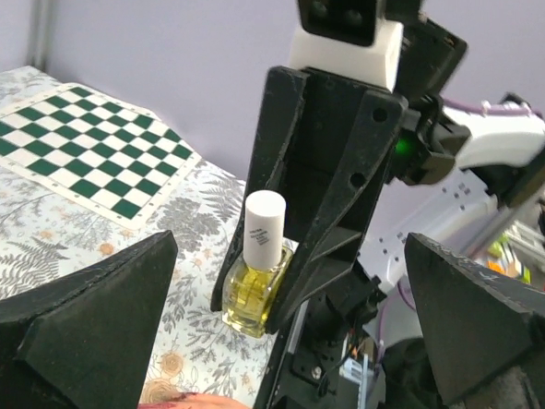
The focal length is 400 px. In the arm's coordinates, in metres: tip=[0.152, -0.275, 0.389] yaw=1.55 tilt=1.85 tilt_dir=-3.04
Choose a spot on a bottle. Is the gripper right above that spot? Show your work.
Bottle: at (254, 277)
Where the gripper would land: (252, 299)
Error right in the image: about -0.002 m
Error up in the image: about 0.007 m
Image right, in the arm's axes = (cos(yaw), sin(yaw)) = (cos(1.55), sin(1.55)) = (0.021, 1.000)
Image up, in the arm's axes = (-sin(yaw), cos(yaw)) = (-1.000, 0.021)
Move = error right * image right + error up * image up = -0.002 * (0.021, 1.000) + 0.007 * (-1.000, 0.021) = (-0.007, -0.002) m
New position = tip + move = (0.152, -0.275) + (-0.007, -0.002) = (0.145, -0.277) m
Distance to move = sqrt((-0.007)^2 + (-0.002)^2) = 0.007 m
Lined up (within 0.02 m)? 0.007 < 0.02, so yes
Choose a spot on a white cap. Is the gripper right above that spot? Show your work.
White cap: at (265, 205)
Where the gripper would land: (252, 299)
Error right in the image: about -0.011 m (as if seen from straight overhead; perspective puts the point's pixel right of the landing spot)
Error up in the image: about 0.009 m
Image right, in the arm's axes = (cos(yaw), sin(yaw)) = (cos(1.55), sin(1.55)) = (0.021, 1.000)
Image up, in the arm's axes = (-sin(yaw), cos(yaw)) = (-1.000, 0.021)
Move = error right * image right + error up * image up = -0.011 * (0.021, 1.000) + 0.009 * (-1.000, 0.021) = (-0.009, -0.011) m
New position = tip + move = (0.152, -0.275) + (-0.009, -0.011) = (0.143, -0.286) m
Distance to move = sqrt((-0.009)^2 + (-0.011)^2) = 0.014 m
Lined up (within 0.02 m)? 0.014 < 0.02, so yes
